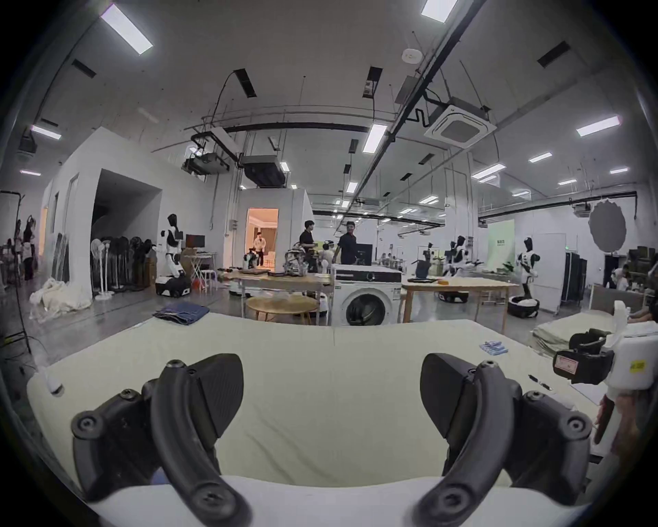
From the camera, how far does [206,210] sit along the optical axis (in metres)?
5.459

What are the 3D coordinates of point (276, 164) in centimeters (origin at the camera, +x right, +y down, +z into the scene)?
(-153.0, -288.2, 508.2)

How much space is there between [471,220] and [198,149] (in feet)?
30.110

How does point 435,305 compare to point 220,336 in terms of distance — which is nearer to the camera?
point 220,336

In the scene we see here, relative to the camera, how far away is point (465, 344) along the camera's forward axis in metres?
0.783

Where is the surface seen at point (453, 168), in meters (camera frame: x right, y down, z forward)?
(4.666, -3.593, 5.797)

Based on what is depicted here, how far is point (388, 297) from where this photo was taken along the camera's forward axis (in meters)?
1.640

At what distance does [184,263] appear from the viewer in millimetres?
3925

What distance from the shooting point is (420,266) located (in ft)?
7.185

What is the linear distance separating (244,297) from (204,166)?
5220 mm

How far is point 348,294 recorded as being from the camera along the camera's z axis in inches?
63.74

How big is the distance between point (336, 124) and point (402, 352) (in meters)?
4.415

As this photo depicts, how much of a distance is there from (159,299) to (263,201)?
475.7 cm

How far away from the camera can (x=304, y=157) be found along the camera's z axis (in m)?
7.895

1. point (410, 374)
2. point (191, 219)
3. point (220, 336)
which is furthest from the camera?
point (191, 219)

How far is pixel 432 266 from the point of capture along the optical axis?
6.552 metres

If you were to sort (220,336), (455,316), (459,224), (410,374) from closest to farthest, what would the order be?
1. (410,374)
2. (220,336)
3. (455,316)
4. (459,224)

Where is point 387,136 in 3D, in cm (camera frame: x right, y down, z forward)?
(133.0, -293.8, 374.2)

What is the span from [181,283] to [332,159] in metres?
7.649

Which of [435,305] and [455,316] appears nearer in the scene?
[455,316]

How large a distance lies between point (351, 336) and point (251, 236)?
650.8cm

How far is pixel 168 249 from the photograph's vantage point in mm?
2891

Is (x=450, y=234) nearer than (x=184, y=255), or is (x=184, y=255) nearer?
(x=184, y=255)
